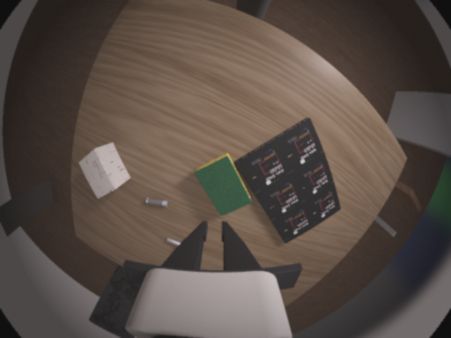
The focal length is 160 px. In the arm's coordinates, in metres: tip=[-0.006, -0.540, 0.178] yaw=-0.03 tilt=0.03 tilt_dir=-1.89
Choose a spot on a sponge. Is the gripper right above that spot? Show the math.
Sponge: at (223, 185)
Spot straight below the gripper: (218, 181)
Error right in the picture ≈ 0.007 m
Error up in the picture ≈ -0.007 m
Picture right, in the arm's axes = (cos(yaw), sin(yaw)) = (cos(-0.03), sin(-0.03)) = (1.000, -0.030)
Picture up, in the arm's axes = (-sin(yaw), cos(yaw)) = (0.030, 1.000)
Move = error right × picture right + error up × picture up = 0.007 × (1.000, -0.030) + (-0.007) × (0.030, 1.000) = (0.007, -0.007) m
New position = tip + move = (-0.006, -0.540) + (0.007, -0.007) = (0.001, -0.547) m
Length of the move = √(0.007² + (-0.007)²) = 0.010 m
Lined up (within 0.02 m)? 0.010 < 0.02, so yes
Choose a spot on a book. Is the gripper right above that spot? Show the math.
Book: at (292, 180)
Spot straight below the gripper: (218, 181)
Error right in the picture ≈ 0.127 m
Error up in the picture ≈ -0.007 m
Picture right, in the arm's axes = (cos(yaw), sin(yaw)) = (cos(-0.03), sin(-0.03)) = (1.000, -0.030)
Picture up, in the arm's axes = (-sin(yaw), cos(yaw)) = (0.030, 1.000)
Move = error right × picture right + error up × picture up = 0.127 × (1.000, -0.030) + (-0.007) × (0.030, 1.000) = (0.127, -0.011) m
New position = tip + move = (-0.006, -0.540) + (0.127, -0.011) = (0.121, -0.551) m
Length of the move = √(0.127² + (-0.011)²) = 0.127 m
Lined up (within 0.02 m)? 0.127 ≥ 0.02, so no
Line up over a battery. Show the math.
Battery: at (157, 202)
Spot straight below the gripper: (218, 181)
Error right in the picture ≈ -0.117 m
Error up in the picture ≈ -0.050 m
Picture right, in the arm's axes = (cos(yaw), sin(yaw)) = (cos(-0.03), sin(-0.03)) = (1.000, -0.030)
Picture up, in the arm's axes = (-sin(yaw), cos(yaw)) = (0.030, 1.000)
Move = error right × picture right + error up × picture up = -0.117 × (1.000, -0.030) + (-0.050) × (0.030, 1.000) = (-0.119, -0.046) m
New position = tip + move = (-0.006, -0.540) + (-0.119, -0.046) = (-0.125, -0.586) m
Length of the move = √((-0.119)² + (-0.046)²) = 0.128 m
Lined up before the move (within 0.02 m)? 0.128 ≥ 0.02, so no
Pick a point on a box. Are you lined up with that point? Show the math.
Box: at (104, 170)
Spot straight below the gripper: (218, 181)
Error right in the picture ≈ -0.187 m
Error up in the picture ≈ 0.028 m
Picture right, in the arm's axes = (cos(yaw), sin(yaw)) = (cos(-0.03), sin(-0.03)) = (1.000, -0.030)
Picture up, in the arm's axes = (-sin(yaw), cos(yaw)) = (0.030, 1.000)
Move = error right × picture right + error up × picture up = -0.187 × (1.000, -0.030) + 0.028 × (0.030, 1.000) = (-0.186, 0.034) m
New position = tip + move = (-0.006, -0.540) + (-0.186, 0.034) = (-0.192, -0.506) m
Length of the move = √((-0.186)² + 0.034²) = 0.189 m
Lined up (within 0.02 m)? 0.189 ≥ 0.02, so no
